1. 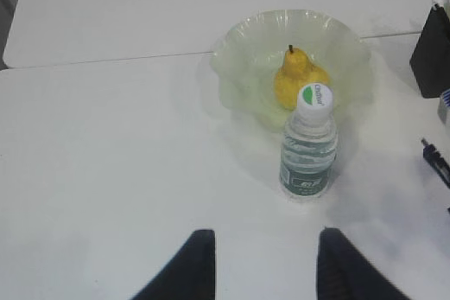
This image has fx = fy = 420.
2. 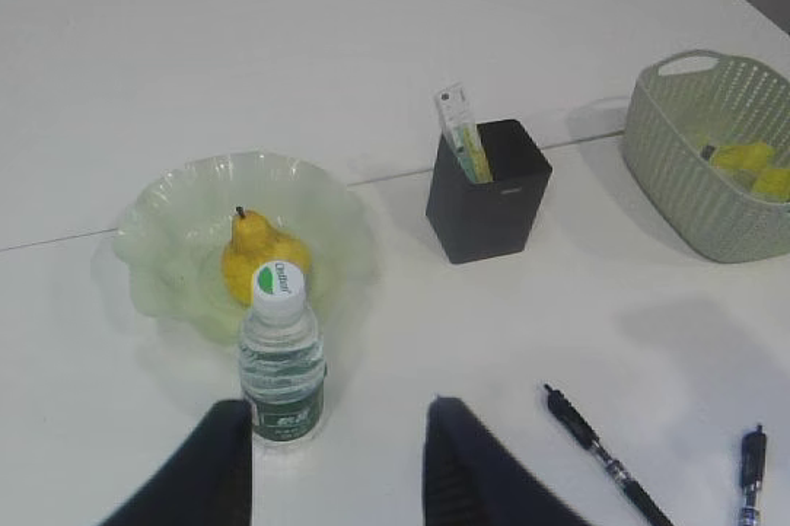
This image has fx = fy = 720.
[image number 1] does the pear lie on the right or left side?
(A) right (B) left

(A) right

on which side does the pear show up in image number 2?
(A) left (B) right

(A) left

